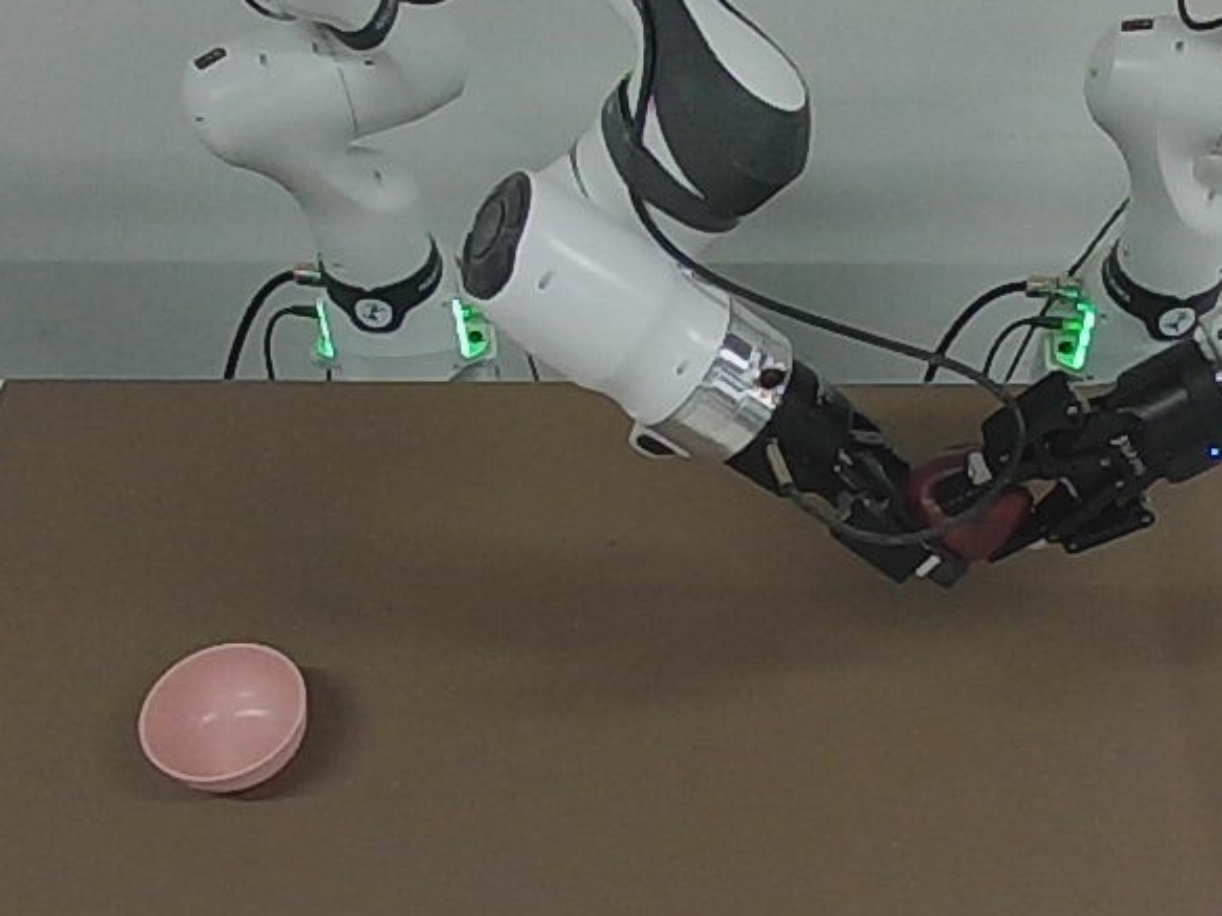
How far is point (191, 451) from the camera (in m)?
1.179
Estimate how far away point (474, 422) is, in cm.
120.7
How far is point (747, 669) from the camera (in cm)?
104.6
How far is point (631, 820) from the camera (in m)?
0.965
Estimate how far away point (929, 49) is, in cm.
165.7
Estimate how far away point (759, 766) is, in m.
0.993
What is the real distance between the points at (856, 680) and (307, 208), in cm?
69.2
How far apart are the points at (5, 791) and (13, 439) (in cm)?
38.1
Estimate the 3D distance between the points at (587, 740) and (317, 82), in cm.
61.2
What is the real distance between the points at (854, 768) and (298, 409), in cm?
63.3
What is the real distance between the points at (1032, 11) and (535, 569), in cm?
103.5
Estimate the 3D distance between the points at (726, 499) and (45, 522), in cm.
59.7
